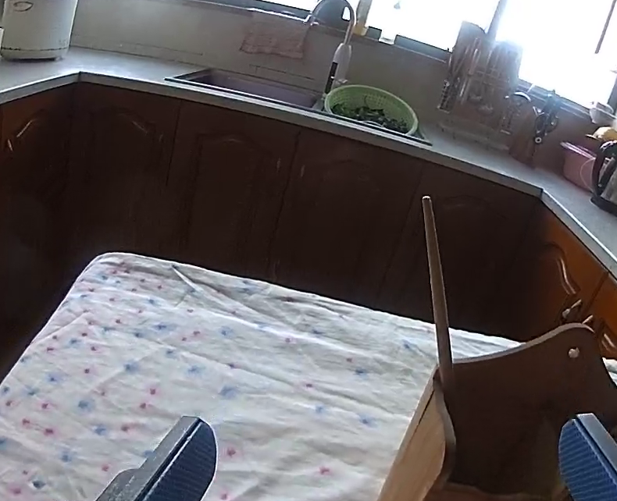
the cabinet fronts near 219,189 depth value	1.39 metres
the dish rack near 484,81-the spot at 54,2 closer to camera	the spot at 54,2
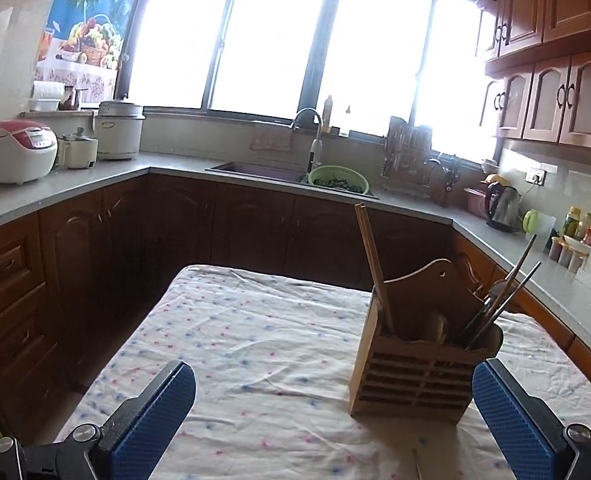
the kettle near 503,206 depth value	1.43 metres
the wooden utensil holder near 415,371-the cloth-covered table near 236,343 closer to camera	the wooden utensil holder
